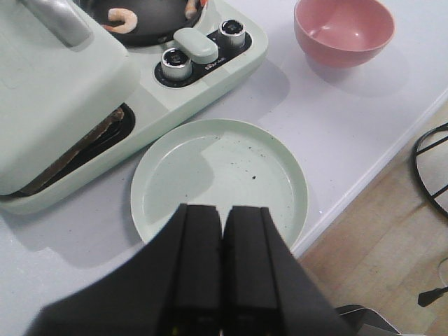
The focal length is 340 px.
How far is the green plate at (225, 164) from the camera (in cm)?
36.0
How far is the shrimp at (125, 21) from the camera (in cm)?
44.6
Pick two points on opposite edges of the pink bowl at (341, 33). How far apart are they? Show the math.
Physical size ≈ 12.6 cm
Edges: (295, 33), (393, 33)
Size in pixels = 393 − 295 = 98 px
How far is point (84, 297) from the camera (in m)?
0.067
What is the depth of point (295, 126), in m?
0.433
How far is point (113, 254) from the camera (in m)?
0.336
